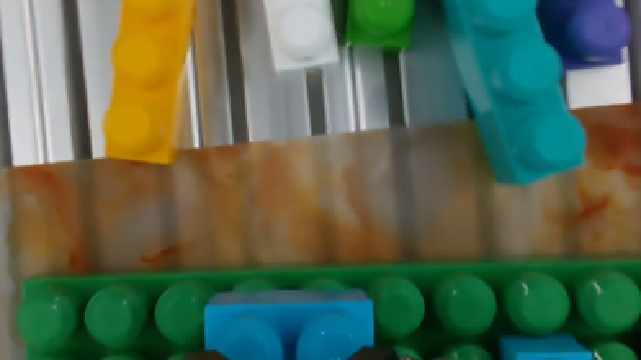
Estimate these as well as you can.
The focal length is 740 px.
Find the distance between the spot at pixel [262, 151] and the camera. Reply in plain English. The camera is 37.4 centimetres from the spot at pixel [262, 151].
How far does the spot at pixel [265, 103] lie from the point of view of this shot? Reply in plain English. Its depth is about 37.6 centimetres.
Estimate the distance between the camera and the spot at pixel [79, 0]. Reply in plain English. I'd say 37.3 centimetres.
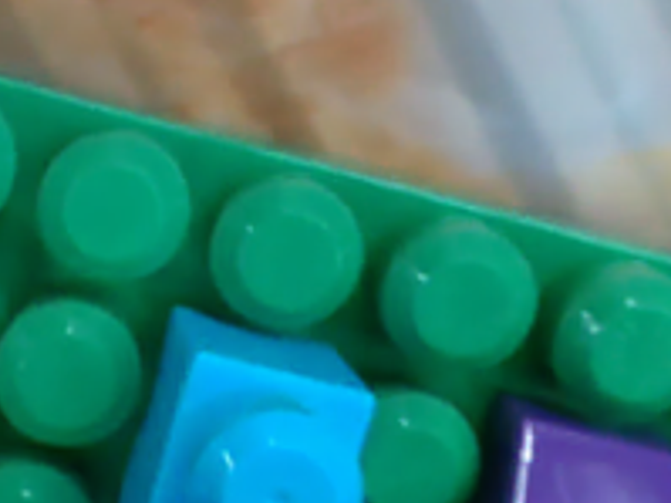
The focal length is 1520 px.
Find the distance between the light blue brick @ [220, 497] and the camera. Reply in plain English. The camera is 23.6 centimetres from the light blue brick @ [220, 497].
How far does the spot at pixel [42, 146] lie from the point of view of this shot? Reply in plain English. Its depth is about 27.0 centimetres.
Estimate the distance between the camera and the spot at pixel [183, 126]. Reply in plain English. I'd say 27.5 centimetres.
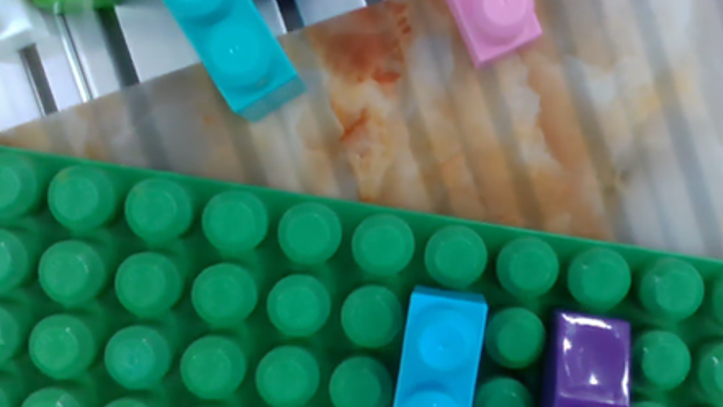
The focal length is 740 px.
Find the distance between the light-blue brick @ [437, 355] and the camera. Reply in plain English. The camera is 28.3 centimetres from the light-blue brick @ [437, 355].
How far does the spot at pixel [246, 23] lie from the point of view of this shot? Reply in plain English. Its depth is about 31.8 centimetres.
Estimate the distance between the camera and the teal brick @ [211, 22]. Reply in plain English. I'd say 31.5 centimetres.
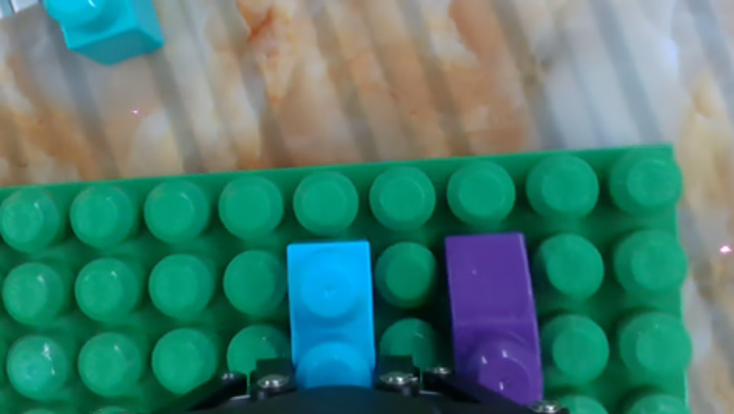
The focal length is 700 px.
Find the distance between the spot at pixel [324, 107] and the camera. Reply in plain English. The camera is 32.8 centimetres from the spot at pixel [324, 107].
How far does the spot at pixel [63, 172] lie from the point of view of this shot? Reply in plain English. Its depth is about 33.4 centimetres.
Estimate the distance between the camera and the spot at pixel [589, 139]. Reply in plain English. I'd say 32.3 centimetres.
